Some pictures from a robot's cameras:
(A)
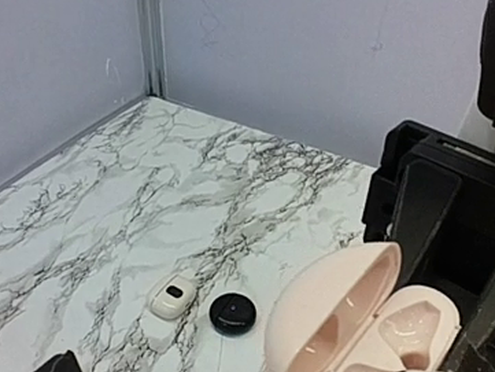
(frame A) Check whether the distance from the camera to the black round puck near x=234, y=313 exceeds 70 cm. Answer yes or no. No
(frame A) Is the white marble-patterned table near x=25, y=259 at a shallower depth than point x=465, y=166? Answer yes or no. No
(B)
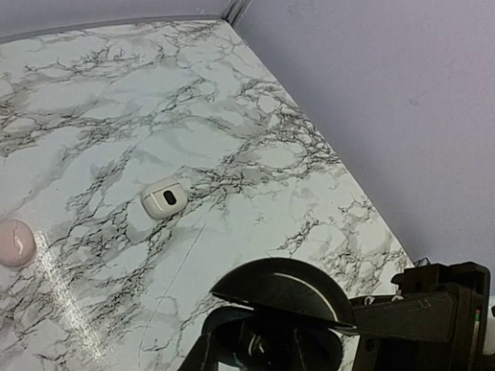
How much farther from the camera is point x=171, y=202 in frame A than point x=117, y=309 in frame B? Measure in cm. 34.1
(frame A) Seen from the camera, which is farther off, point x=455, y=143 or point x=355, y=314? point x=455, y=143
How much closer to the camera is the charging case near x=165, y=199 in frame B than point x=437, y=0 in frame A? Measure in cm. 19.8
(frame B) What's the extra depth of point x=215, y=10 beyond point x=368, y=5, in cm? 18.1
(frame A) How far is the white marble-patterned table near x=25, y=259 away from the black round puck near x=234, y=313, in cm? 28.7
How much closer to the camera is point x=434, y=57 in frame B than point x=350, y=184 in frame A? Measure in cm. 20.5
